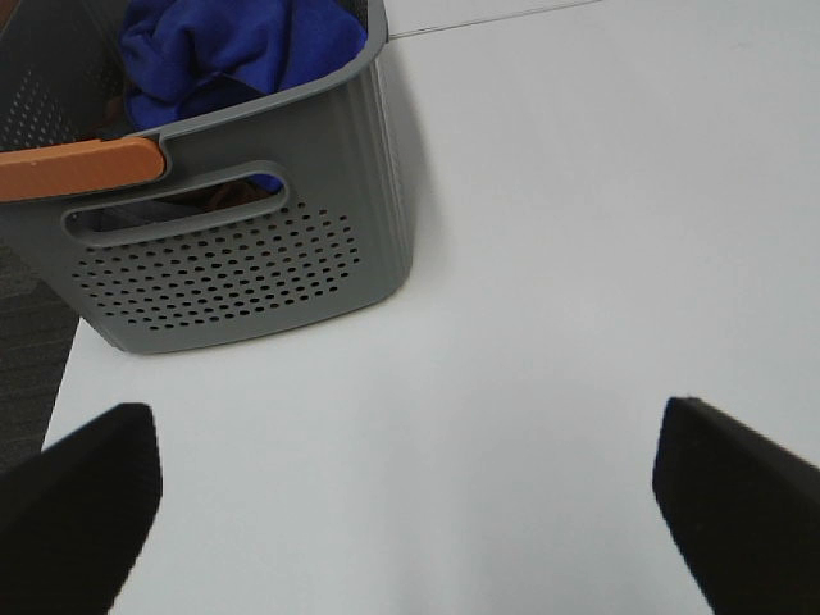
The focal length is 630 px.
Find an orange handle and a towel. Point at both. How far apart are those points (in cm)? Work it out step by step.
Orange handle: pixel (77, 168), depth ≈ 30.0 cm
Towel: pixel (232, 53), depth ≈ 54.5 cm
Difference in the image plane ≈ 14.2 cm
Depth difference = 54.5 − 30.0 = 24.5 cm
Distance = √(difference in the image plane² + depth difference²) = √(14.2² + 24.5²) = 28.3 cm
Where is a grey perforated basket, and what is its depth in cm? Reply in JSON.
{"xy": [232, 269], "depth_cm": 38.6}
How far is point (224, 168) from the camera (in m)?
0.323
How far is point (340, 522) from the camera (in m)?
0.360
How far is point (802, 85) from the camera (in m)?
0.550
